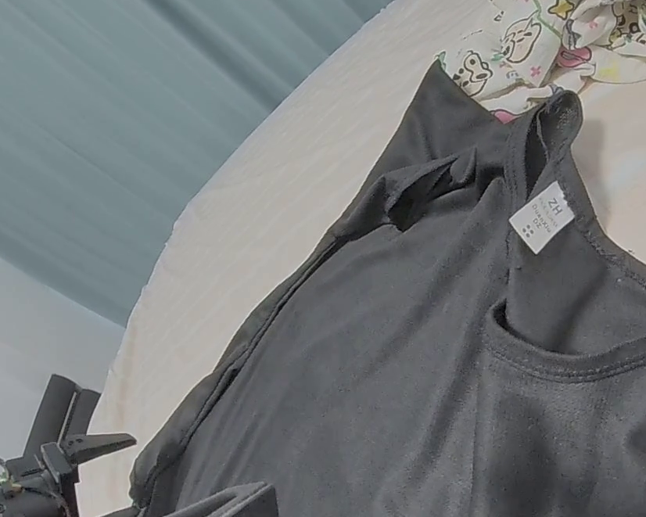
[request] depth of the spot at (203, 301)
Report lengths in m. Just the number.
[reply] 0.65
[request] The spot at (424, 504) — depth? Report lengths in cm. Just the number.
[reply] 16
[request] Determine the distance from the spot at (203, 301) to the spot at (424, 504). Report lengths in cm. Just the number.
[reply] 54
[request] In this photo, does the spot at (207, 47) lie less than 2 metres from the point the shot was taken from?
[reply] yes
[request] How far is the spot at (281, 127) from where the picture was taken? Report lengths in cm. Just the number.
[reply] 100
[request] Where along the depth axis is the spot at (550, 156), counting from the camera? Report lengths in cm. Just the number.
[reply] 18
